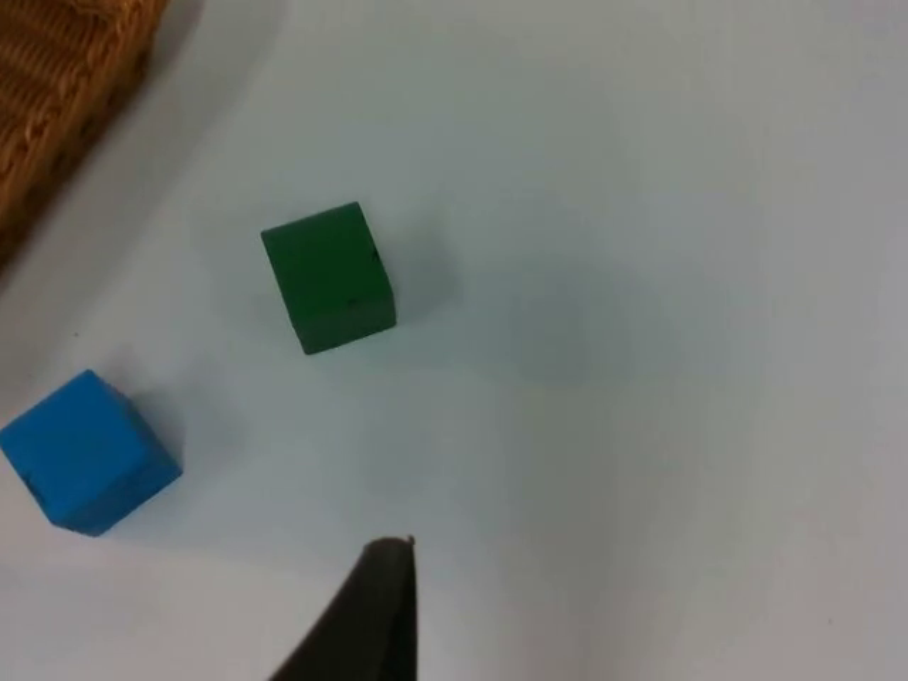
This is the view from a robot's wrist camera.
(1) Would a block dropped immediately to the image-left of the green cube at column 327, row 263 crowd the space between the green cube at column 327, row 263 and the blue cube at column 82, row 450?
Solution: yes
(2) Would pulling the basket at column 51, row 60 to the right bring it closer to the centre of the photo?
Solution: yes
(3) Which side of the image centre is crowded by the basket at column 51, row 60, right or left?
Solution: left
(4) Would turning the camera to the left make the blue cube at column 82, row 450 drift toward the edge of the frame?
Solution: no
(5) In a y-up frame laid over the photo, is the y component of the offset vector from the blue cube at column 82, row 450 toward the green cube at column 327, row 263 negative or positive?
Solution: positive
